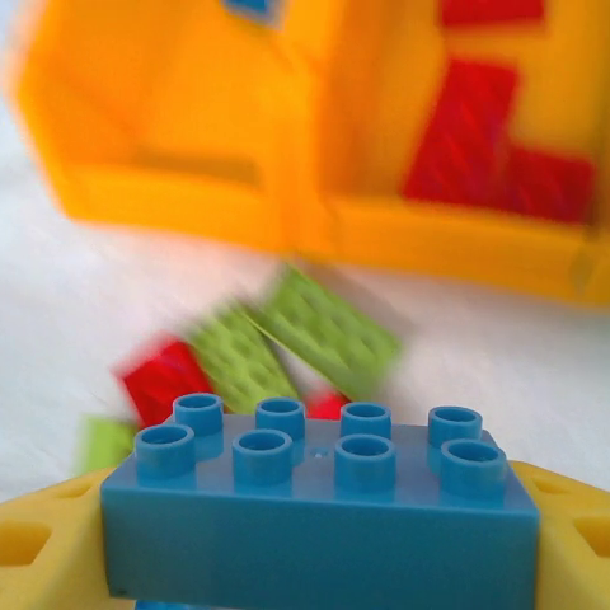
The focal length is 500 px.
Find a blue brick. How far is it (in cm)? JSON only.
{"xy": [407, 524], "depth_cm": 6.4}
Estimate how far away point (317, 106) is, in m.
0.165
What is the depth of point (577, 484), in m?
0.081
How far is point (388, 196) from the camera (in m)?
0.227
